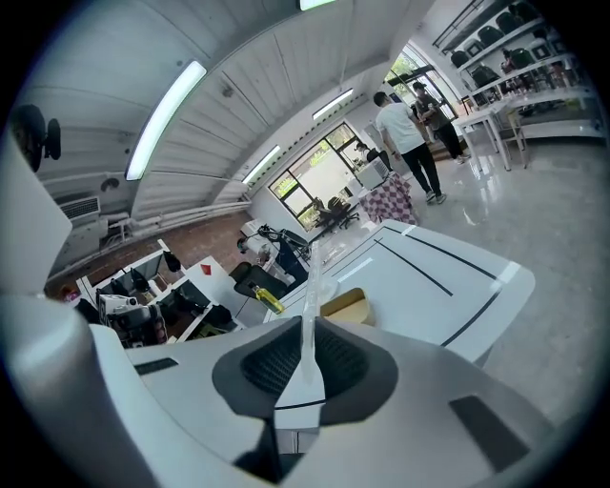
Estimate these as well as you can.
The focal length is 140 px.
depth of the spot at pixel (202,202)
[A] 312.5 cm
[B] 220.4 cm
[A] 312.5 cm
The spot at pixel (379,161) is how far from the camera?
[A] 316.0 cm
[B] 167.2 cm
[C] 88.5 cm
[B] 167.2 cm
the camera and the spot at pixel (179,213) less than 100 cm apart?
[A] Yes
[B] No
[B] No
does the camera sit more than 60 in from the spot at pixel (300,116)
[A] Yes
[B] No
[A] Yes
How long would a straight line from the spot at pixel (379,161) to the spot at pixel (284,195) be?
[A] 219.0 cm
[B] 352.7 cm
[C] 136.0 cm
[B] 352.7 cm
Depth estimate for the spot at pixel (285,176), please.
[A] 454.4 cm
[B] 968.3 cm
[A] 454.4 cm
